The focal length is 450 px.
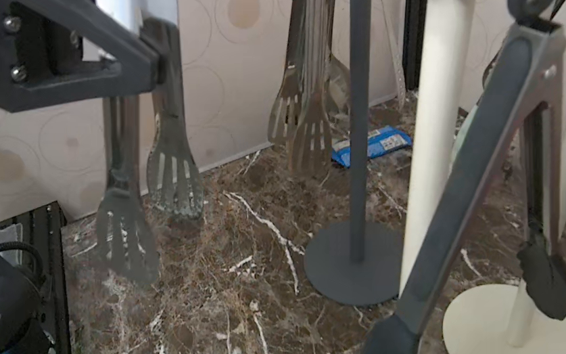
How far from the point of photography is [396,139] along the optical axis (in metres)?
0.784

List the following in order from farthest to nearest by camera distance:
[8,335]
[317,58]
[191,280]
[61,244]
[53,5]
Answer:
[61,244] → [191,280] → [8,335] → [317,58] → [53,5]

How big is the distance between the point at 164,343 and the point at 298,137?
290mm

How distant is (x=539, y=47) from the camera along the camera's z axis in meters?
0.175

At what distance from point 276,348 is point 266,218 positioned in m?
0.212

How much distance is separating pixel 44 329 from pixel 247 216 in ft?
1.037

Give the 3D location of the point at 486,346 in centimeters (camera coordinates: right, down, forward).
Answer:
(21.3, 17.0, 49.7)

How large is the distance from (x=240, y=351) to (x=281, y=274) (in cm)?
11.8

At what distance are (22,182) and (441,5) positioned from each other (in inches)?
29.06

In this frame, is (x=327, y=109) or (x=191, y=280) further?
(x=191, y=280)

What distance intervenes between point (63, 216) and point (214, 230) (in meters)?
0.299

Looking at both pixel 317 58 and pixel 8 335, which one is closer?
pixel 317 58

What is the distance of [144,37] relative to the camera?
200 mm

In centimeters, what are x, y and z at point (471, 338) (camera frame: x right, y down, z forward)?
(20.1, 16.5, 50.6)

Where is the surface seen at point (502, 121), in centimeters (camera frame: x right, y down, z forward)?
(8.5, -2.0, 19.1)

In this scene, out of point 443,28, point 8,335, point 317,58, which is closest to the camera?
point 443,28

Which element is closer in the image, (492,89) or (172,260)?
(492,89)

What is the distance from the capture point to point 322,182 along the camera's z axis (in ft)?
2.415

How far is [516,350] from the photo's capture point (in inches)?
19.33

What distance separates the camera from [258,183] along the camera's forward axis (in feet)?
2.459

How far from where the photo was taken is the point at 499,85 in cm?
18.7

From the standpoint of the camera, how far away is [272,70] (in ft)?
2.763

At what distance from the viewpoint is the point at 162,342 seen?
0.536 m
